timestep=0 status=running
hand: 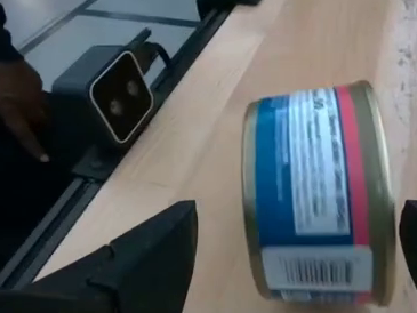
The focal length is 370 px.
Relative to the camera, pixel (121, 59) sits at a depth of 24cm.
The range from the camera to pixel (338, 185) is 10cm.
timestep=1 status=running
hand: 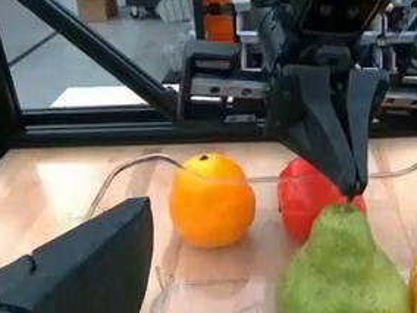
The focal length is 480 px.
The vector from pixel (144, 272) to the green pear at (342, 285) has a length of 19cm.
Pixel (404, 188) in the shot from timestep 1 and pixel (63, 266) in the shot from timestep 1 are 42cm apart.
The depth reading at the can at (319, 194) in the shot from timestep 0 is 11cm.
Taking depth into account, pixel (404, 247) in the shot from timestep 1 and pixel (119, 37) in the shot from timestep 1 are 324cm apart.
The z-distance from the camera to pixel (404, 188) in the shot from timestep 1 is 44cm.
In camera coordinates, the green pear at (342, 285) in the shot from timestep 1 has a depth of 27cm.
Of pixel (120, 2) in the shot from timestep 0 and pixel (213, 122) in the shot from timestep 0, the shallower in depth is pixel (213, 122) in the shot from timestep 0.
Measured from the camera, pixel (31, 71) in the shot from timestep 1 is 308cm away.
